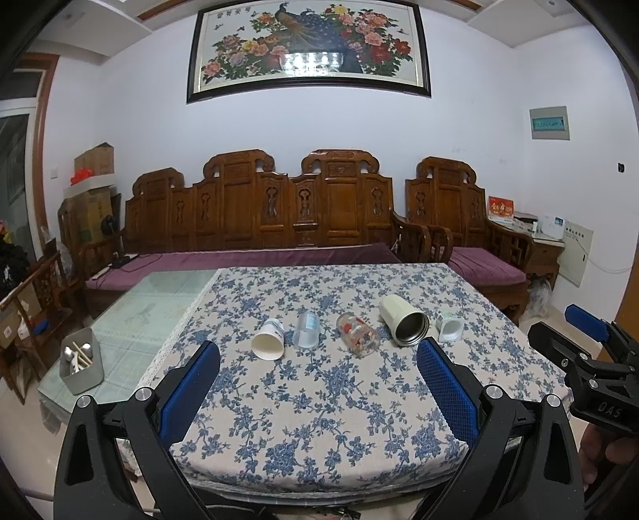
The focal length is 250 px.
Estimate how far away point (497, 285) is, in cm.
109.4
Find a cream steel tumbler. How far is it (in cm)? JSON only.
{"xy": [403, 320], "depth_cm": 54.4}
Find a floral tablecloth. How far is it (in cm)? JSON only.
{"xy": [320, 400], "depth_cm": 40.1}
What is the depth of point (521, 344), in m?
0.473
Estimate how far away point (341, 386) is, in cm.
43.4
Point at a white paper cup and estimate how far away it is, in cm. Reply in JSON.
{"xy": [268, 340], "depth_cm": 49.0}
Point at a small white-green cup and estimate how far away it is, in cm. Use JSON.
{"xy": [449, 326], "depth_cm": 52.9}
